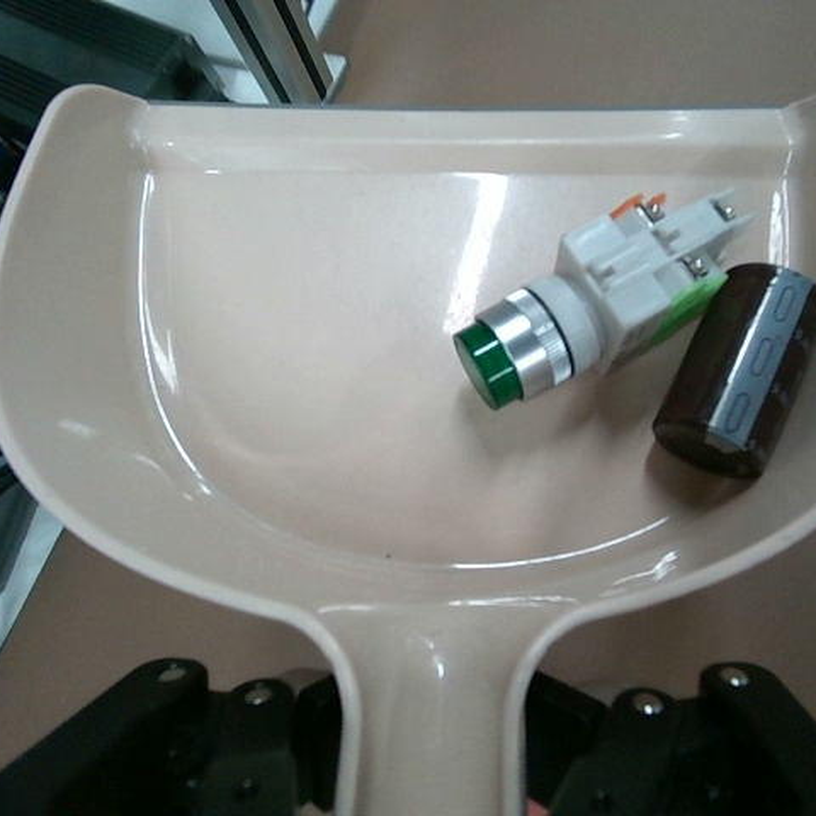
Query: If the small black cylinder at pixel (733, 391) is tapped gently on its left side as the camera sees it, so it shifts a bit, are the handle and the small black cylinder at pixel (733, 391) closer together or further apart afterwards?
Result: further apart
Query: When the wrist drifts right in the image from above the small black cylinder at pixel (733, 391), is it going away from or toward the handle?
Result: away from
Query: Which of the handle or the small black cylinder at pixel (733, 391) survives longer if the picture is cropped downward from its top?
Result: the handle
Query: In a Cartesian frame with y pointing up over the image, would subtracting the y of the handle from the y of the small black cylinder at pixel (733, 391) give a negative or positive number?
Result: positive
